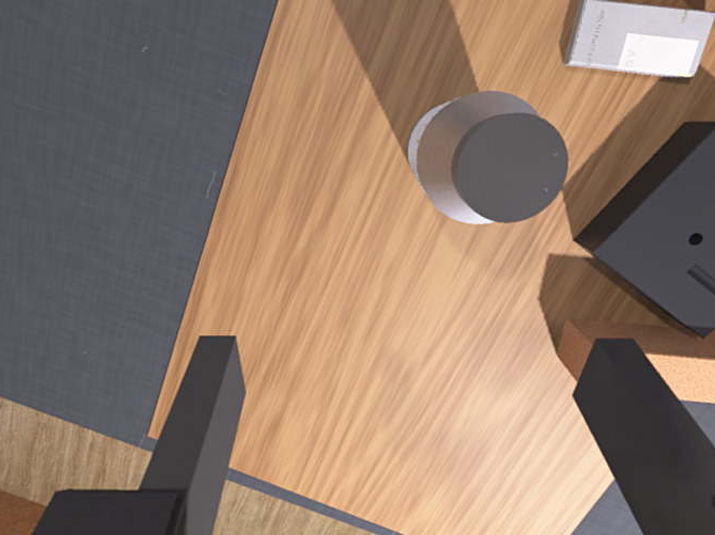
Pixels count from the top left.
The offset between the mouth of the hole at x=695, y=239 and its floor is 0.8 cm.
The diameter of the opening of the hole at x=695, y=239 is 0.7 cm.
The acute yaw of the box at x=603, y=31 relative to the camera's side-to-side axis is 7°.
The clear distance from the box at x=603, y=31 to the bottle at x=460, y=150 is 4.4 cm.
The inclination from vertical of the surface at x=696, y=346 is 0°.
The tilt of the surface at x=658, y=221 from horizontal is 0°.
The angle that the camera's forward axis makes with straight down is 17°.
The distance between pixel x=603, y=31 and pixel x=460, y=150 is 15.2 cm.
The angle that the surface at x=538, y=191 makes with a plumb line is 90°.
